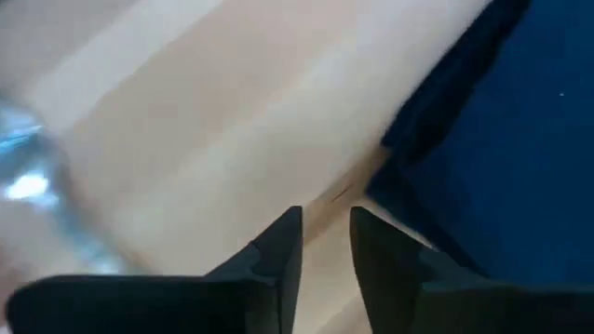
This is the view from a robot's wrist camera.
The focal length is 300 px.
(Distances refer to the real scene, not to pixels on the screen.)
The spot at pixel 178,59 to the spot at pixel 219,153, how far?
approx. 39 millimetres

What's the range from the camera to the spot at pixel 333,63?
approx. 120 millimetres

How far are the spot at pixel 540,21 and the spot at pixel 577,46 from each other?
approx. 19 millimetres

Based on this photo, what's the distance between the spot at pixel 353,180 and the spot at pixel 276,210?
approx. 33 millimetres

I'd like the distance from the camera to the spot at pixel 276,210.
approx. 119 millimetres

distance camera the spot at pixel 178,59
approx. 116 millimetres

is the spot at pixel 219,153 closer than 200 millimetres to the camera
yes

